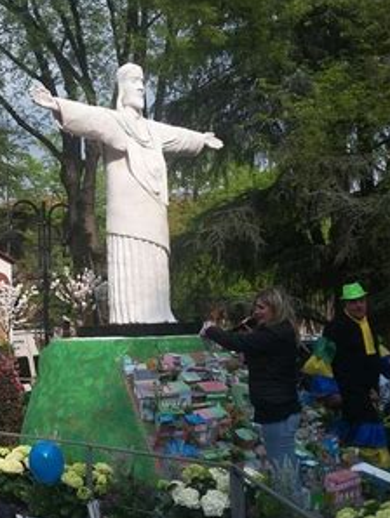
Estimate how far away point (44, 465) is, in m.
5.891
